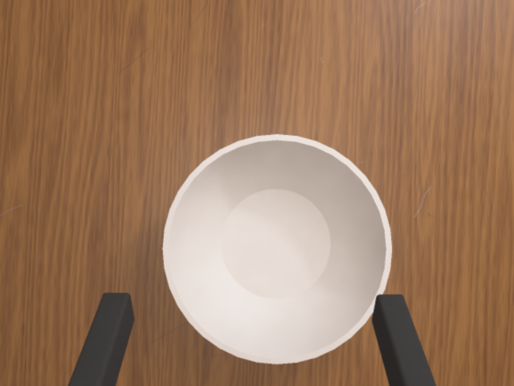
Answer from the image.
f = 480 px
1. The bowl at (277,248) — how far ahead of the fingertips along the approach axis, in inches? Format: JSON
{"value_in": 4.8}
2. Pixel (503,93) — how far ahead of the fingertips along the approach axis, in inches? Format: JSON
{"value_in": 6.7}
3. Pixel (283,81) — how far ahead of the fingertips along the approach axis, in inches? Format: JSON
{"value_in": 7.0}
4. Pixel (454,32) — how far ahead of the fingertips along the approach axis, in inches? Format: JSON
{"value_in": 7.5}
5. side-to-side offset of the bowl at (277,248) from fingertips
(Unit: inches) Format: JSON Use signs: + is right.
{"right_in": 0.5}
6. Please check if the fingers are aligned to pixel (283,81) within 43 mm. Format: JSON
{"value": true}
